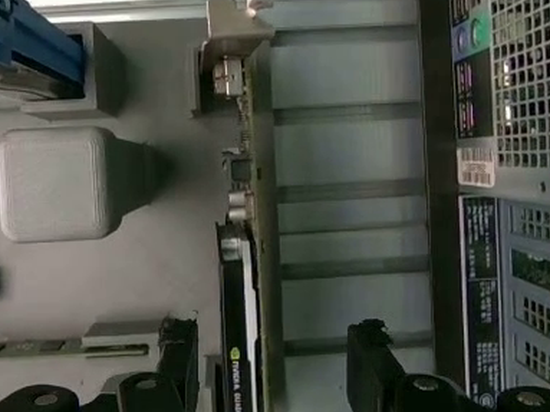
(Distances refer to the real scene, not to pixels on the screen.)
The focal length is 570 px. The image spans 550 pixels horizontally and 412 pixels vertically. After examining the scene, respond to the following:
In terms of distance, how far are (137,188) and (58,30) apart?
0.067 metres

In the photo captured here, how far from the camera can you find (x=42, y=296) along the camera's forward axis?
279 millimetres

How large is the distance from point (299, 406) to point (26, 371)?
0.459 ft

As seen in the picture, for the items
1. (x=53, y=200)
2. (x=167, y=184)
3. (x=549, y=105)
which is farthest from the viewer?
(x=167, y=184)

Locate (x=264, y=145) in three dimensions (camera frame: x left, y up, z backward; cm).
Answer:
(0.5, 3.0, -28.2)

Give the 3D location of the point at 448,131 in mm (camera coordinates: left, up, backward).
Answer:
(-83, 36, -275)

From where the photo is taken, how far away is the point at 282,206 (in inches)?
11.49

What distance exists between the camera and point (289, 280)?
0.970ft

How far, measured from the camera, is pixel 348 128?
0.949 ft

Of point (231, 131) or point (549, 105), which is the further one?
point (231, 131)

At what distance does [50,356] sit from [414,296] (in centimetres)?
18.0

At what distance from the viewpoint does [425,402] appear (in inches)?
3.96

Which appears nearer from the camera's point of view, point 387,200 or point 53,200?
point 53,200

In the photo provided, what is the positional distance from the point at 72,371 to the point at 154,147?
0.119 meters

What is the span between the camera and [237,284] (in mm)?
210

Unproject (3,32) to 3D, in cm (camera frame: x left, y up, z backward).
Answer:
(7.5, 4.8, -14.9)

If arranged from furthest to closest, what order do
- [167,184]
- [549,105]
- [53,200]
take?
[167,184] > [549,105] > [53,200]

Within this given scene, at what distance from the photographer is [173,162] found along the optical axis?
28.1cm

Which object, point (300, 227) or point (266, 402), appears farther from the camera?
point (300, 227)

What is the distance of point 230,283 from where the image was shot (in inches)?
8.25

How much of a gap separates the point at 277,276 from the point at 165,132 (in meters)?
0.092

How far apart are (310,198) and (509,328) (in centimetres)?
11.3

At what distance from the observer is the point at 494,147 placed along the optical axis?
23.9cm
